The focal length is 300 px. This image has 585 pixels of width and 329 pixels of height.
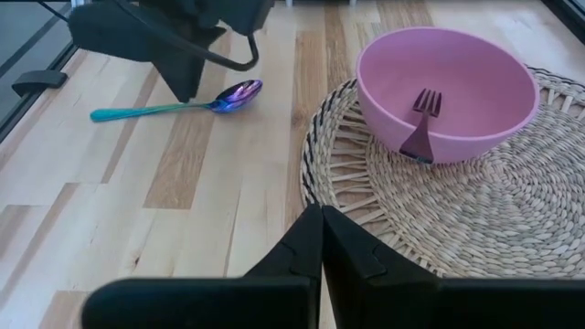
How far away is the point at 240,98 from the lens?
335 millimetres

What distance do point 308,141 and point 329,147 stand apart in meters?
0.023

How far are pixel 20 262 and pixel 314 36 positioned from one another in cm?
42.8

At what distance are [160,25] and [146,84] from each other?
18.6cm

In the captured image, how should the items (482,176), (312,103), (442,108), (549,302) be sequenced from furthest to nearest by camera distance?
(312,103) > (442,108) > (482,176) > (549,302)

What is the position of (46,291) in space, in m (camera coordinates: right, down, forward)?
(-0.200, 0.100, 0.236)

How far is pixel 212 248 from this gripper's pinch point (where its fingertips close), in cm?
17.3

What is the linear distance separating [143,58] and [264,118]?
13.9 centimetres

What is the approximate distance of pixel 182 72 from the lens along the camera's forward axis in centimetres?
28.6

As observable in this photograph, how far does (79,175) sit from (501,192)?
41.4cm

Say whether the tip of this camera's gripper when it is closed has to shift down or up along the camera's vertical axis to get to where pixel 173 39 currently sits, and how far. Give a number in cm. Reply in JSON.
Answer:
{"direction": "up", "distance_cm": 11.8}

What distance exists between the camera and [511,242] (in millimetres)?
243

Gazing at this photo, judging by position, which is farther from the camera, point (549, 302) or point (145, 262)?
point (145, 262)

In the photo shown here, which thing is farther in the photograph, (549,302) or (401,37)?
(401,37)

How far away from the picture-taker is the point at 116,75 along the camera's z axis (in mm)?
399

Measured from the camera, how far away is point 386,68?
309 mm

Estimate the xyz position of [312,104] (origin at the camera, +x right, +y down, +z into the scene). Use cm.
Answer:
(2.0, -7.4, 35.3)

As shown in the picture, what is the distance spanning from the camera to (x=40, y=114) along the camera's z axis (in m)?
0.357

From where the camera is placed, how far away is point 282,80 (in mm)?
381

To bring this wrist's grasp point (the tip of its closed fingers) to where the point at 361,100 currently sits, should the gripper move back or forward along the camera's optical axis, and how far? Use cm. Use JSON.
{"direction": "forward", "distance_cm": 15.0}

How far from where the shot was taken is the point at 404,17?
468mm

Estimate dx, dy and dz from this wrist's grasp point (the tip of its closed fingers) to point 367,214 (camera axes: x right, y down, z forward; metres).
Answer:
(0.054, 0.024, 0.154)

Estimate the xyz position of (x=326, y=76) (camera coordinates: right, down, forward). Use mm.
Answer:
(41, -117, 384)

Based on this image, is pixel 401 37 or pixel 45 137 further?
pixel 45 137

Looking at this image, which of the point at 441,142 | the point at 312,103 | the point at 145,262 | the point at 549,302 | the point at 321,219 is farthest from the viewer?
the point at 312,103

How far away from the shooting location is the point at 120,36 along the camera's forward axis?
22.3 centimetres

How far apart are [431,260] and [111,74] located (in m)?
0.444
